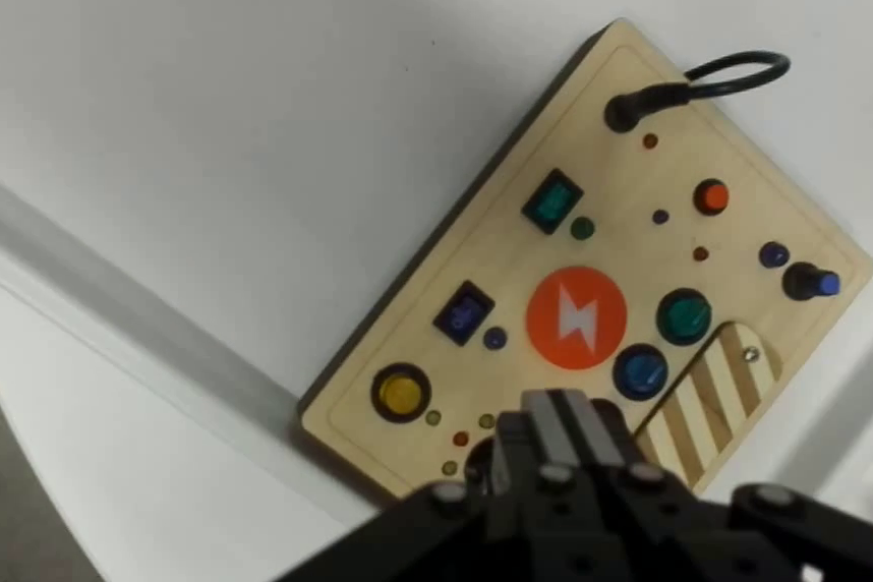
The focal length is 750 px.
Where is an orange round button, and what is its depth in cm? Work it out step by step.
Pixel: (579, 303)
Edges: (576, 267), (576, 369)
Apparent size = 369 - 267 = 102 px
True size: about 3.9 cm
Depth = focal length * true size / apparent size = 750 * 3.9 / 102 = 28.7 cm
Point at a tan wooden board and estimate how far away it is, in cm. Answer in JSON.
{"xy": [488, 250], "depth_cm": 27.9}
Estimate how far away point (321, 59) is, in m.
0.289
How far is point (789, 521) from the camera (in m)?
0.117
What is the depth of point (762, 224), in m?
0.291
